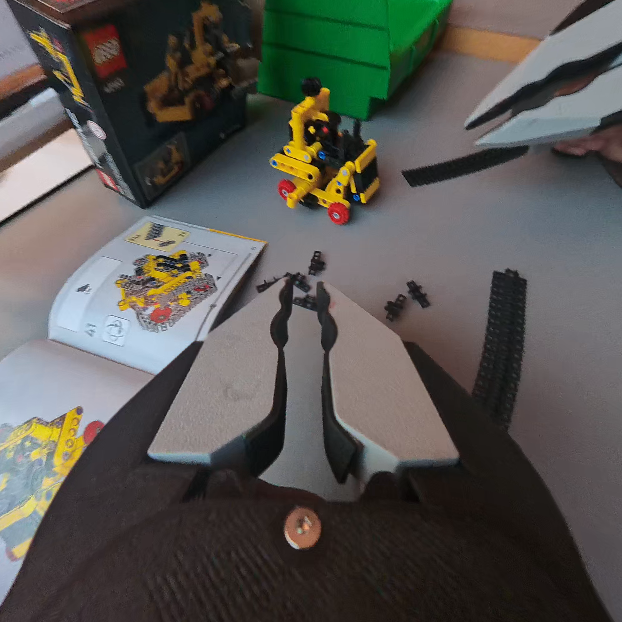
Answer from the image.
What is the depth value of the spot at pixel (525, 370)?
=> 7.2 inches
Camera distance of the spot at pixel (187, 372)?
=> 3.3 inches
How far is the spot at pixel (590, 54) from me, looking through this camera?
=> 7.4 inches
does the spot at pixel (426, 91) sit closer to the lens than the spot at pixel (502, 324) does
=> No
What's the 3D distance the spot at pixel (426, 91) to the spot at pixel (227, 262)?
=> 12.6 inches
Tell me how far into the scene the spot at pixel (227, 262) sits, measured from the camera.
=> 8.5 inches
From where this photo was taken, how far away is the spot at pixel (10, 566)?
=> 5.0 inches
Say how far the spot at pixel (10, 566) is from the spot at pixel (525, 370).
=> 10.4 inches
